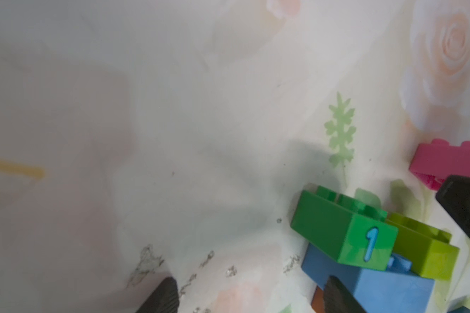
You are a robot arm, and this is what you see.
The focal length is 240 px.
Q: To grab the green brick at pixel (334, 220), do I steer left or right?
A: Right
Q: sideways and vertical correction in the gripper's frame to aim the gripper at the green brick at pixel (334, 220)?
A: 3.4 centimetres to the right and 2.0 centimetres up
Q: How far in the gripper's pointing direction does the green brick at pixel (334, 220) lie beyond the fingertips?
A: About 1.6 centimetres
